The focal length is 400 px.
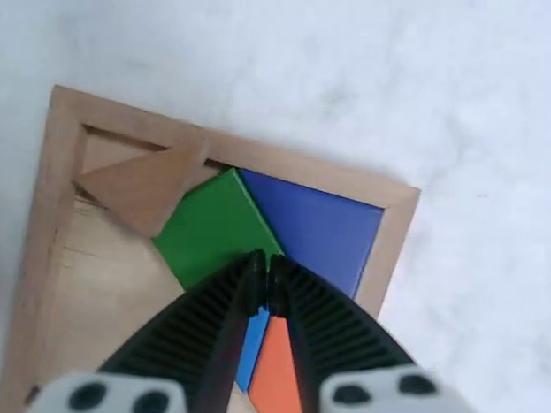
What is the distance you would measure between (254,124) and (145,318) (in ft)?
0.254

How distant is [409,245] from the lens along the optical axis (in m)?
0.134

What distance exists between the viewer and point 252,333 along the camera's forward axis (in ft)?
0.440

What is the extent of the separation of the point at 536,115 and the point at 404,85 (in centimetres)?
4.3

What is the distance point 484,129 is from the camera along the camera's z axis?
0.416 feet

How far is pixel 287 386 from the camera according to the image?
137mm

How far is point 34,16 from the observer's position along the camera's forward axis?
0.128m

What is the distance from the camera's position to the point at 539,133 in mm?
126

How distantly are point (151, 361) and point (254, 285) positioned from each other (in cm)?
3.8

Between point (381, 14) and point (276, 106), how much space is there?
0.043 metres

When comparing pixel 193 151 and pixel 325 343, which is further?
pixel 193 151

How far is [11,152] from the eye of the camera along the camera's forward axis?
135mm

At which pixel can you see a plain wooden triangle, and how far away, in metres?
(143,191), 0.129 metres

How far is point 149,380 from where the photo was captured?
0.077 meters

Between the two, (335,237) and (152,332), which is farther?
(335,237)

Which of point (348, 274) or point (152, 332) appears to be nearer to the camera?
point (152, 332)

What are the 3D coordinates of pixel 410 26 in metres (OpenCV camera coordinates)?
(0.042, -0.056, 0.123)

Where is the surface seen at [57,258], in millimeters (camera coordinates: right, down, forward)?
(-74, 18, 138)
